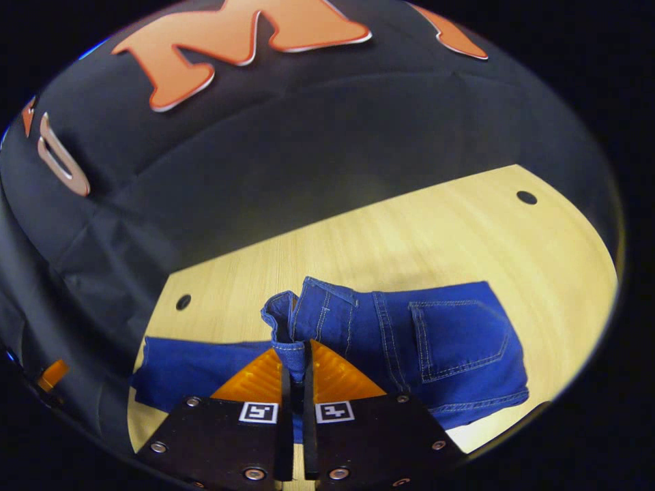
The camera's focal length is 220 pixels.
Input: Given the surface at (318,198) and the surface at (322,366), return the one farther from the camera.
Output: The surface at (318,198)
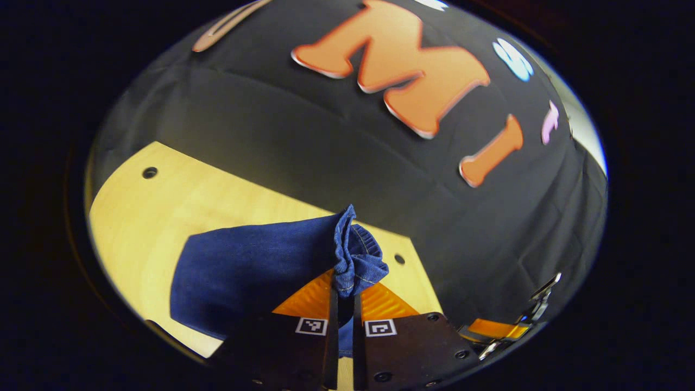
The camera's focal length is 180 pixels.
Input: Given the surface at (349,144) and the surface at (376,201), return the one farther from the camera.
Output: The surface at (376,201)
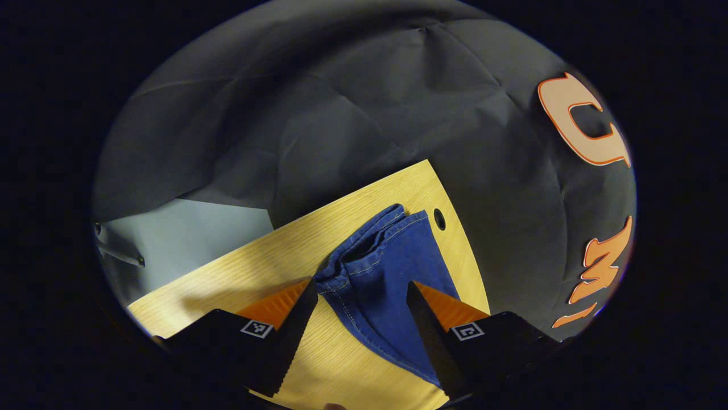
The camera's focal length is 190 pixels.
Input: Given the surface at (407,132) and the surface at (406,83), return the one farther from the camera.
Output: The surface at (407,132)
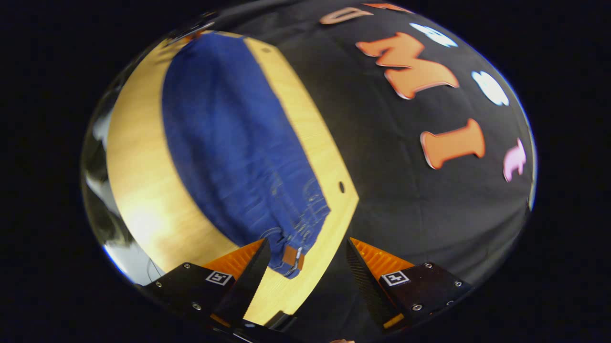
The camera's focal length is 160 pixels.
Input: Given the surface at (371,240) and the surface at (265,187), return the one farther from the camera.
Output: The surface at (371,240)
